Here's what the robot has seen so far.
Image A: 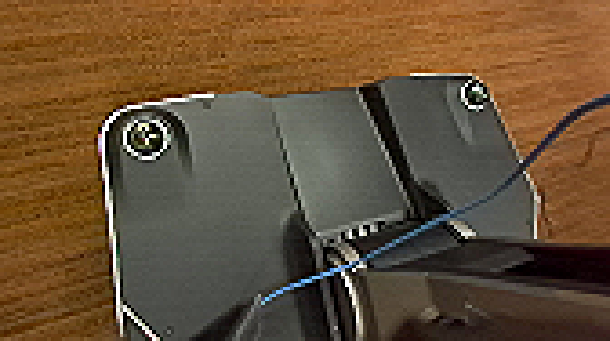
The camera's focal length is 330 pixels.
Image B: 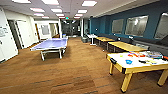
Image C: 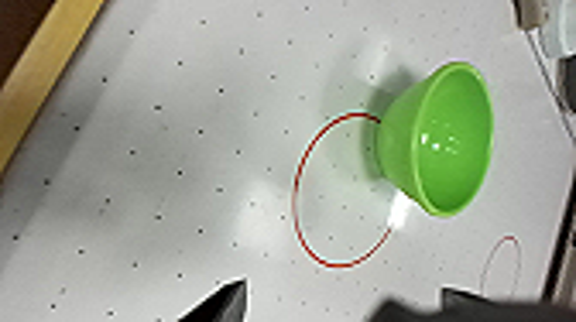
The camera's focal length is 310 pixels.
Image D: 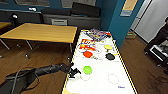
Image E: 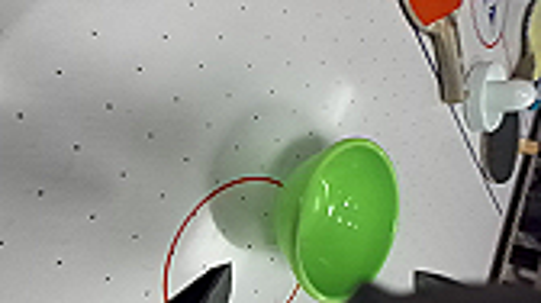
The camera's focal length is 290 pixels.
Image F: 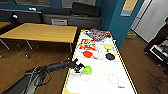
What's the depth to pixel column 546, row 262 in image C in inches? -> 21.3 inches
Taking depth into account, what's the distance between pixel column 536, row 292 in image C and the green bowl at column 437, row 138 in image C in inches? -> 18.4 inches
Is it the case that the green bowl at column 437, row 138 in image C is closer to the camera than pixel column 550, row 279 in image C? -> yes
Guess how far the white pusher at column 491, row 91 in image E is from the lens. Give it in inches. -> 16.7 inches
